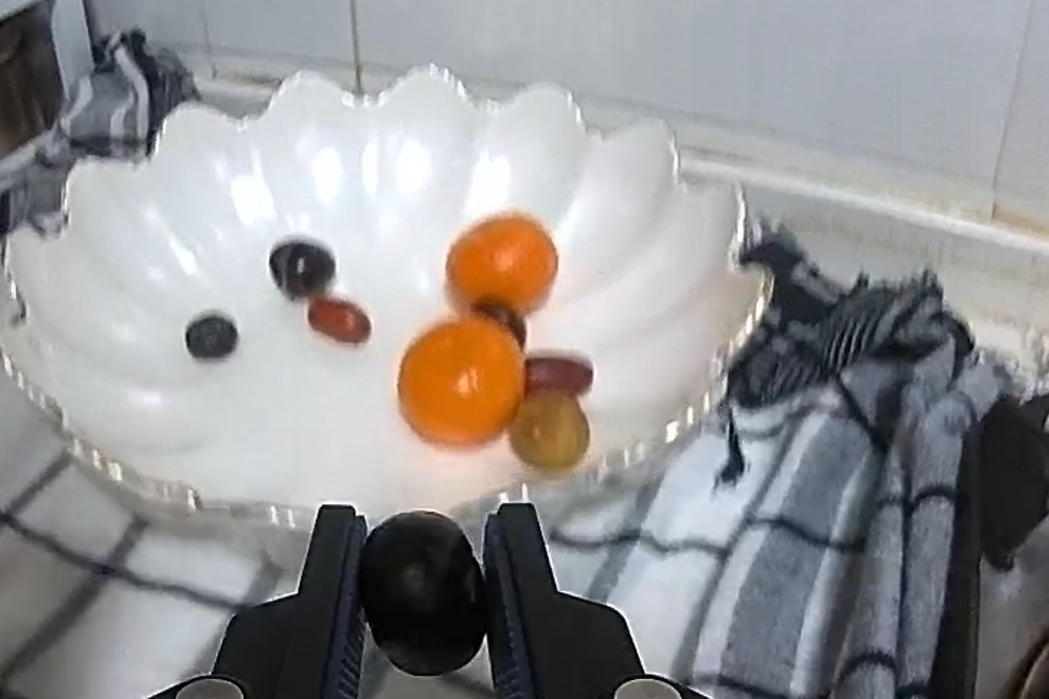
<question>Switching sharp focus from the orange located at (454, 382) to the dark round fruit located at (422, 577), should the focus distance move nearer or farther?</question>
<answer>nearer</answer>
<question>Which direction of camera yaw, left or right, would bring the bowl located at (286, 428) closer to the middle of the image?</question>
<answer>left</answer>
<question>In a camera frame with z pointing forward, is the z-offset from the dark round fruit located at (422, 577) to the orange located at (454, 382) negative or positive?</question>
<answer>positive</answer>
